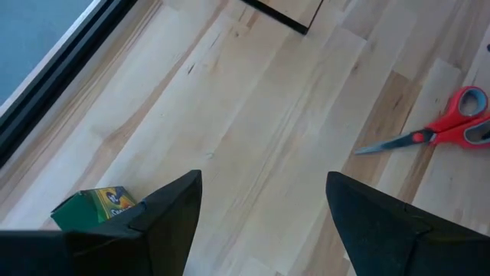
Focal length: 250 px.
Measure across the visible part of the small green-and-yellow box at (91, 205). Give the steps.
Physical size ≈ 6.9 cm
Edges: (58, 225), (123, 188)
Apparent size = sqrt((123 - 58)^2 + (225 - 188)^2) = 75 px
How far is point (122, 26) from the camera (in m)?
0.304
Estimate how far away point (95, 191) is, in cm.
21.4
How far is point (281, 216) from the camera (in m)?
0.273
